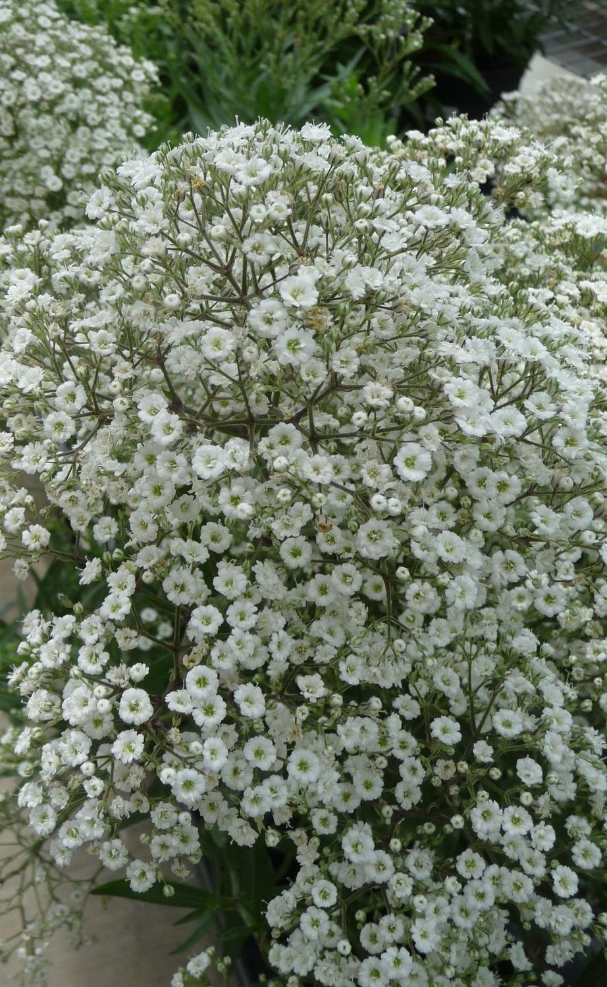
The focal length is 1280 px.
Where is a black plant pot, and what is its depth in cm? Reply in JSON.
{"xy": [471, 95], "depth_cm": 142.4}
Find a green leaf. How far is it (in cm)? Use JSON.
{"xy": [158, 896], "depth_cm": 76.7}
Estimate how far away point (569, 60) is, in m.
1.669
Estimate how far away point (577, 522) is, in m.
0.717
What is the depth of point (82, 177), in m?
0.993
